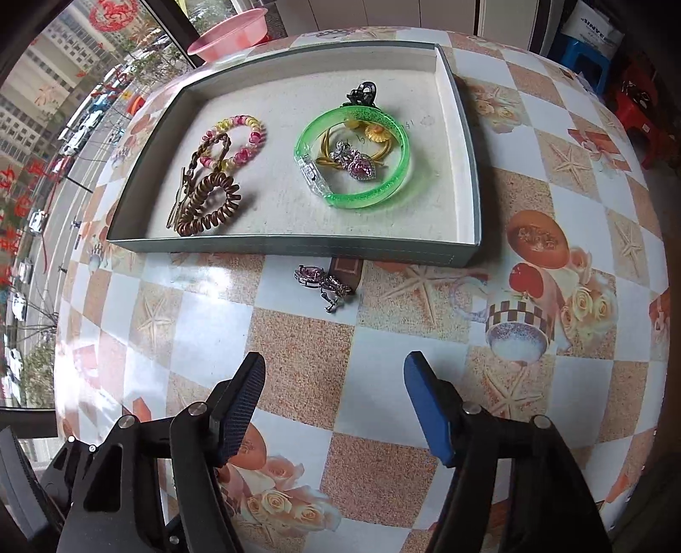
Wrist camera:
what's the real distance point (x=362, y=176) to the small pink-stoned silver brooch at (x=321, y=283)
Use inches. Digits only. 2.9
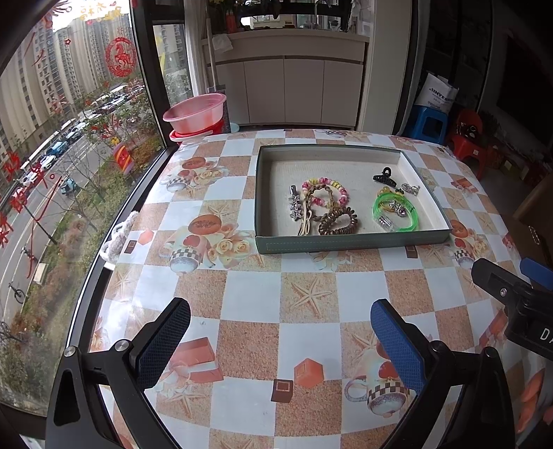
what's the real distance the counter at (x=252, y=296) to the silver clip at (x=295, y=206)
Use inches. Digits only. 5.6
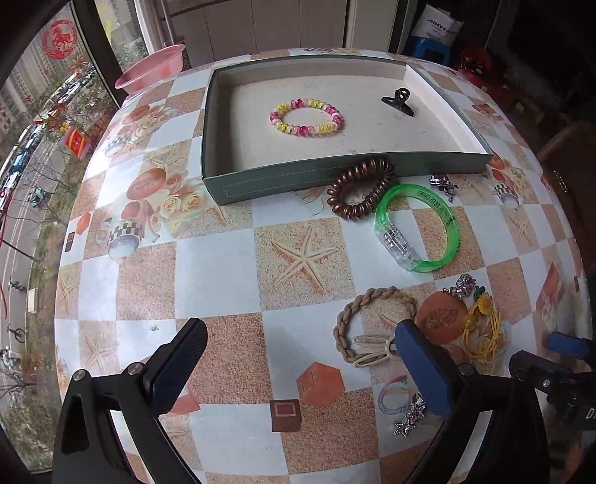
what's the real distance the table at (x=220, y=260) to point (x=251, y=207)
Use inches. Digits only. 2.0
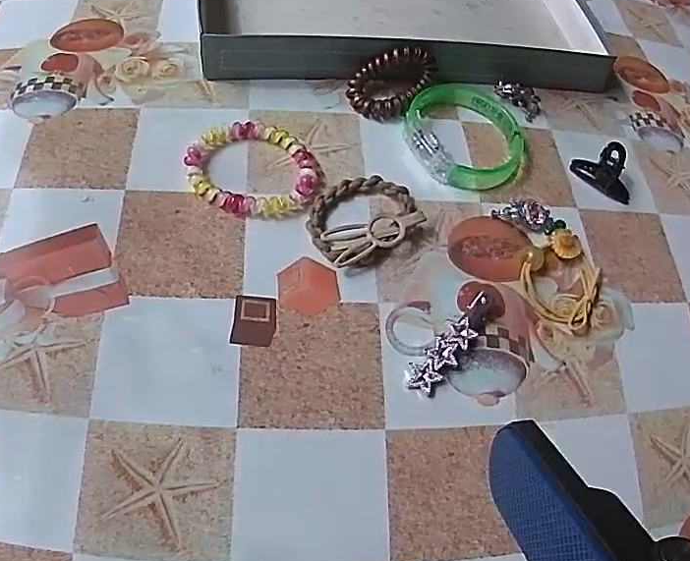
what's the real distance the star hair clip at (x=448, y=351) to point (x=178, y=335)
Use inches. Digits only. 5.0
